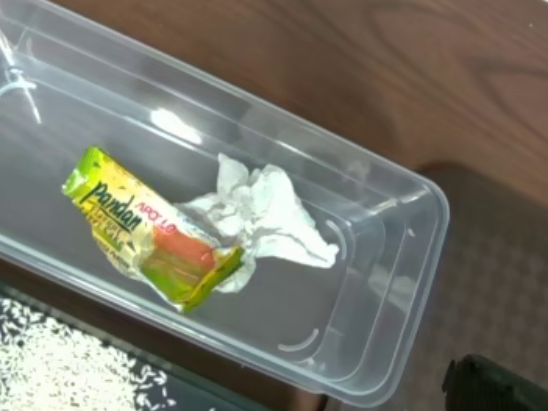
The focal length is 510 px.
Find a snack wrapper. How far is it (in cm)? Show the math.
Position in the image: (158, 249)
Opposite edges: (118, 270), (166, 202)
Apparent size = sqrt((166 - 118)^2 + (270 - 202)^2) = 83 px
Physical size ≈ 5.6 cm
Distance from the camera = focal length * physical size / apparent size = 510 * 5.6 / 83 = 34.4 cm
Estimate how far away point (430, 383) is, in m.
0.367
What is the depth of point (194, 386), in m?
0.344
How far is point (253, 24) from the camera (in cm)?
42.4
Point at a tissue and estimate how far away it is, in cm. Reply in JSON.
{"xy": [252, 211], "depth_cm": 33.9}
